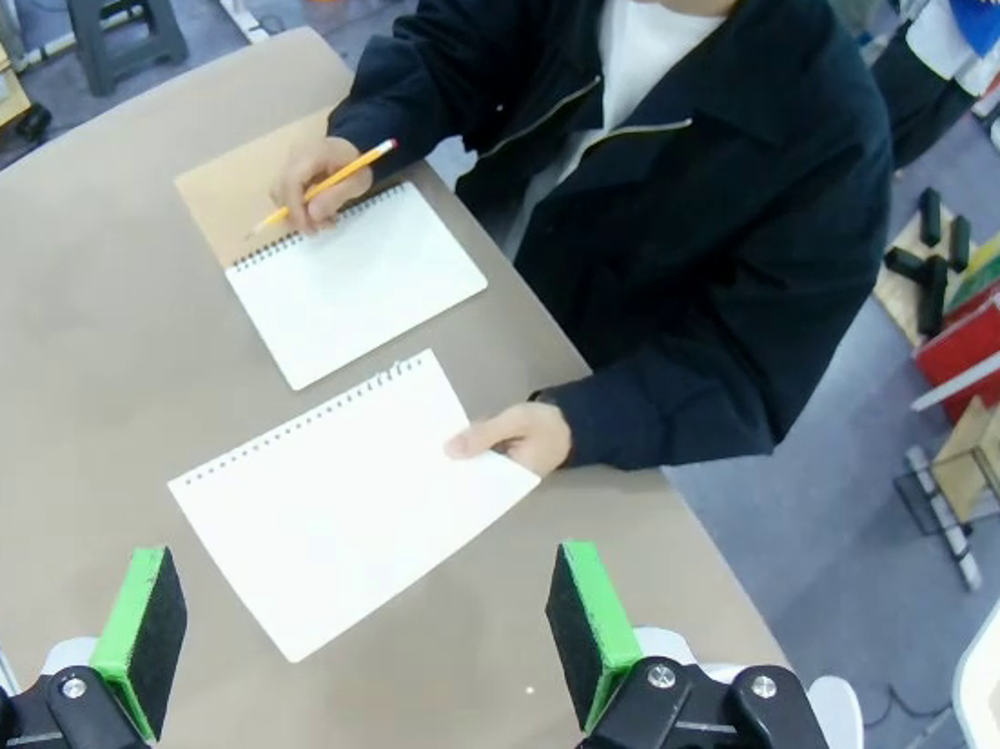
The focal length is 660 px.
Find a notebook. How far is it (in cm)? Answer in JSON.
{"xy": [320, 517], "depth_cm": 53.8}
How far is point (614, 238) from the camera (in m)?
0.58
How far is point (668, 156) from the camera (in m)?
0.50
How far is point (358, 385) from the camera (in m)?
0.58
